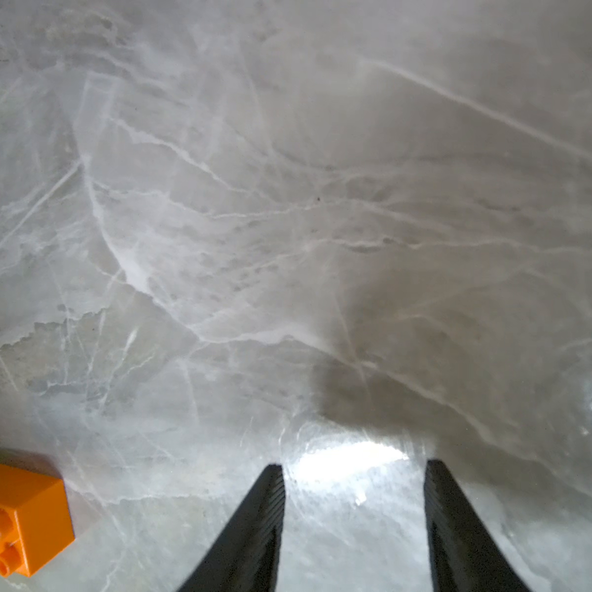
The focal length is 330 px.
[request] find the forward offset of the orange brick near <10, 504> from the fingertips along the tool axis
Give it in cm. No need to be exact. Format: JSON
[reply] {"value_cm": 3}
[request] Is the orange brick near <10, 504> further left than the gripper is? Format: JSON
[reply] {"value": true}
